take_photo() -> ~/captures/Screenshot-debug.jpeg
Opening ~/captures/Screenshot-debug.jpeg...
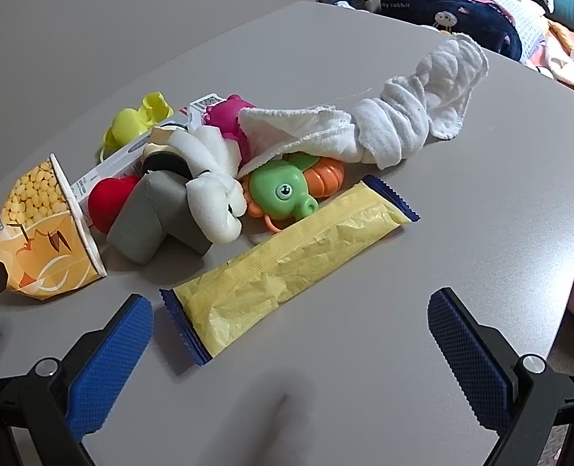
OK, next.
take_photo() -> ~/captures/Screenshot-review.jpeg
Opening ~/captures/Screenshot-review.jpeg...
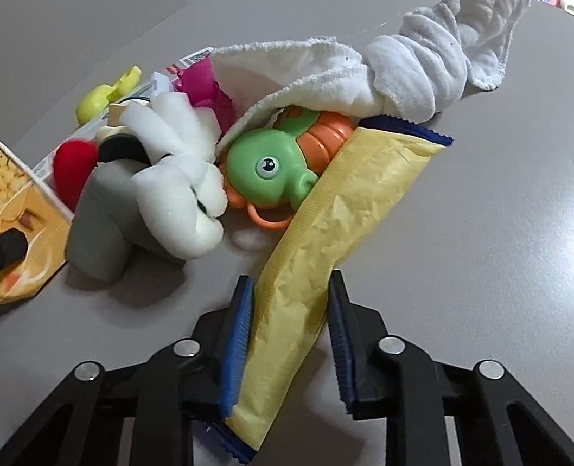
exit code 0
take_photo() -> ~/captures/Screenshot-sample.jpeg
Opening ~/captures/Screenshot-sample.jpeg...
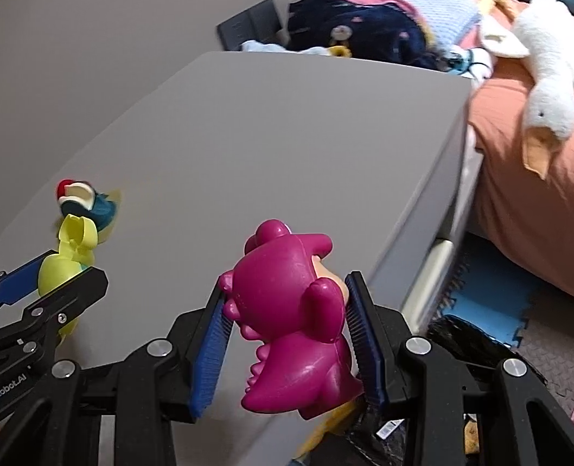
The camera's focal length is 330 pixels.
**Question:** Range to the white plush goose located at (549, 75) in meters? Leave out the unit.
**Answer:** 0.571

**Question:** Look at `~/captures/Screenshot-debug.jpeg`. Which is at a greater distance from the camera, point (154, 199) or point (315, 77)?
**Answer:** point (315, 77)

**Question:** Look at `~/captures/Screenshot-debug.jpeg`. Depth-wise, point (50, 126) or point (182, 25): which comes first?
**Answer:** point (50, 126)

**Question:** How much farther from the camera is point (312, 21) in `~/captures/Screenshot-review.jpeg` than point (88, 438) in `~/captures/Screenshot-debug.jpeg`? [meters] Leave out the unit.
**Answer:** 0.104

